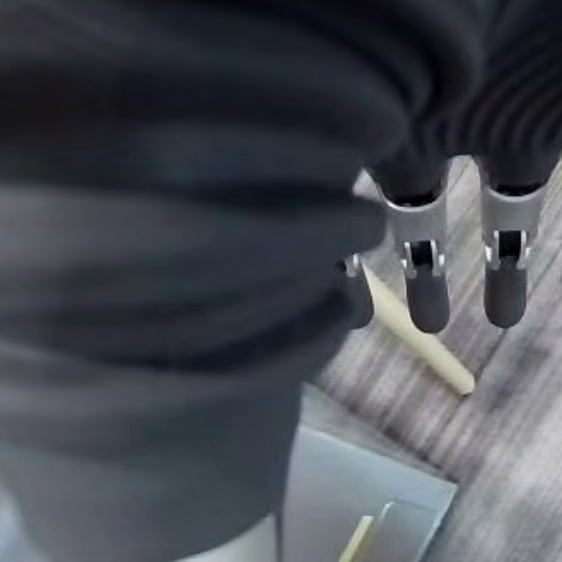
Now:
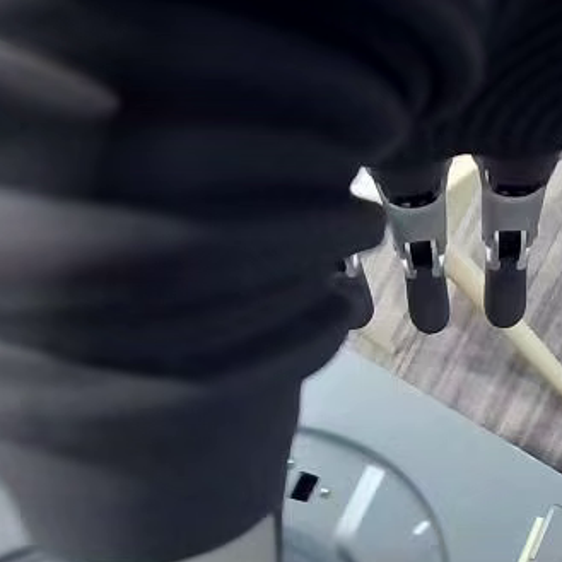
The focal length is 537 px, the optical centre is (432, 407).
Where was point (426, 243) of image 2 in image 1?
on the gripper
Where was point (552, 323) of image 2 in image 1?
hidden
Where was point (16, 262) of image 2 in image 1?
on the gripper
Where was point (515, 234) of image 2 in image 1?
on the gripper
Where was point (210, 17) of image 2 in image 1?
on the gripper
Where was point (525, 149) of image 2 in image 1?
on the gripper
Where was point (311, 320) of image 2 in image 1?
on the gripper
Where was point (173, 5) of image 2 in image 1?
on the gripper
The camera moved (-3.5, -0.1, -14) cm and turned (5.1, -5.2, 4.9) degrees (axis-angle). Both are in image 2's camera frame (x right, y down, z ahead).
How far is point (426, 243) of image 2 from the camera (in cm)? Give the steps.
Match in image 1: it moves with the camera, so can't triangulate
Estimated depth ≈ 15.4 cm
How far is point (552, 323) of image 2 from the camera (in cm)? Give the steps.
Match in image 1: hidden, so can't triangulate
Estimated depth ≈ 83.4 cm
